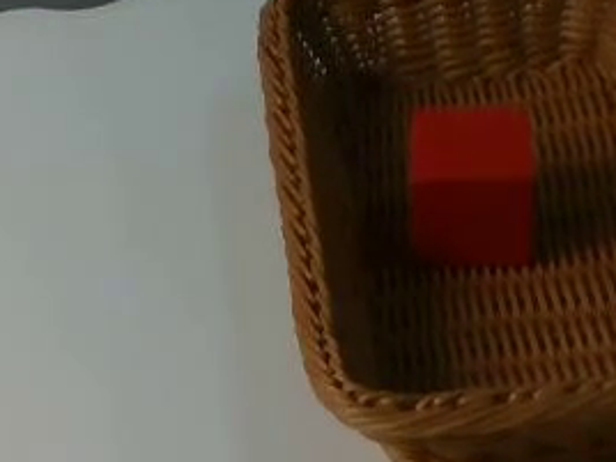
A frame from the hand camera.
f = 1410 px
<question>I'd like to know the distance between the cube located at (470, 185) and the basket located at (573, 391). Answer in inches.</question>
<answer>4.9 inches</answer>
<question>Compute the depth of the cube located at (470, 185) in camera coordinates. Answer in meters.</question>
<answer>0.581 meters</answer>
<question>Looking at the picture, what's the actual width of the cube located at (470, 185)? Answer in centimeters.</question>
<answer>5.2 centimeters</answer>
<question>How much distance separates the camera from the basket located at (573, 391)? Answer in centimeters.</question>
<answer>48.4 centimeters</answer>
